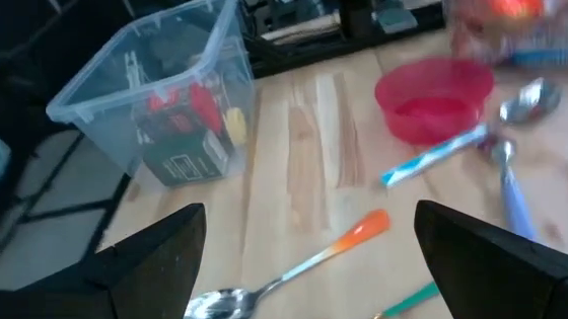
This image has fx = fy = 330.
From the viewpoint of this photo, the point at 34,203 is 210.6 cm away.
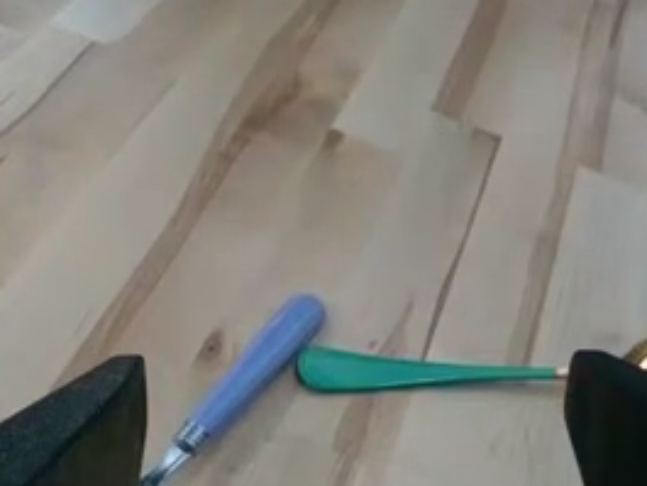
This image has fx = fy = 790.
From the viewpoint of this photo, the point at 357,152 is 42.1 cm away.
